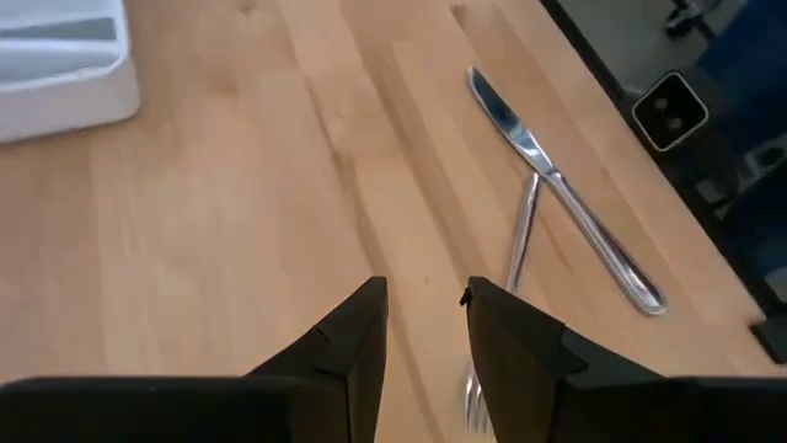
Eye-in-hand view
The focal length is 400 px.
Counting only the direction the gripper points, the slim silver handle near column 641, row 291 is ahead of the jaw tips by 13 centimeters.
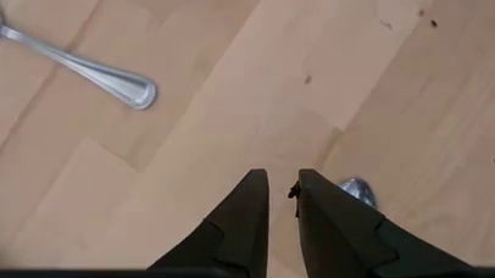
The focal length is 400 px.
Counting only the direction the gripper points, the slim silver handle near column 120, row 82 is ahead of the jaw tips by 16 centimeters.
